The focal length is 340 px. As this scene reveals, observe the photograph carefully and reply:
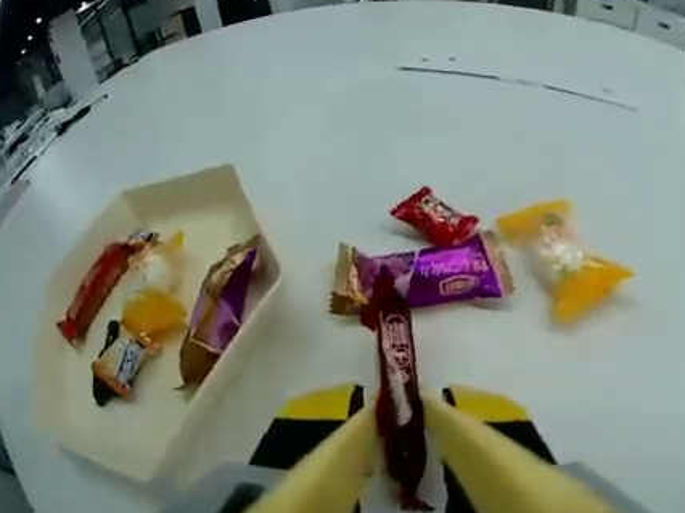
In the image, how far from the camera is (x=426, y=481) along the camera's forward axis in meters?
0.108

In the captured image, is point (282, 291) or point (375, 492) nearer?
point (375, 492)

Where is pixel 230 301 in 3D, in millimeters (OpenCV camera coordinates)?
(-55, 22, 159)

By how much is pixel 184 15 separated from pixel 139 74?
8.620 feet

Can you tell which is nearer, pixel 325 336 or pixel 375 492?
pixel 375 492

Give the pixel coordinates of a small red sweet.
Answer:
(433, 216)

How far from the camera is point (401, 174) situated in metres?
0.224

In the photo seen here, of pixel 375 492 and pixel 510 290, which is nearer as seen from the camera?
pixel 375 492

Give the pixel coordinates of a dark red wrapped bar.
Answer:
(397, 386)

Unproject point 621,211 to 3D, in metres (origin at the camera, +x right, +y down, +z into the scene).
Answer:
(0.179, -0.028, 0.162)

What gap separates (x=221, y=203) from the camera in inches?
8.70

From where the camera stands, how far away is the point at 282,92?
0.370 m

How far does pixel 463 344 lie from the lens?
141 millimetres

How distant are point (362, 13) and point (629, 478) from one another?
0.893 metres

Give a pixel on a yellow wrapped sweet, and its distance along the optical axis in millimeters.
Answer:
(560,259), 138 millimeters

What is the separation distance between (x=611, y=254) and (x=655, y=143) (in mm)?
175

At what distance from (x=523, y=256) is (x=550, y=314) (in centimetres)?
3.7

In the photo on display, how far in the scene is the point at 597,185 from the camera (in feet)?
0.591

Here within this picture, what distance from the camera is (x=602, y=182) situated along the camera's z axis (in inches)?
7.13

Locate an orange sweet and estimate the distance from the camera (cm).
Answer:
[153,317], 16.2 cm

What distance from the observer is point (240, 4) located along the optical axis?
195.2 centimetres

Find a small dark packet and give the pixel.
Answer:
[103,388]

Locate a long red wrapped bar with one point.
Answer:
(100, 282)
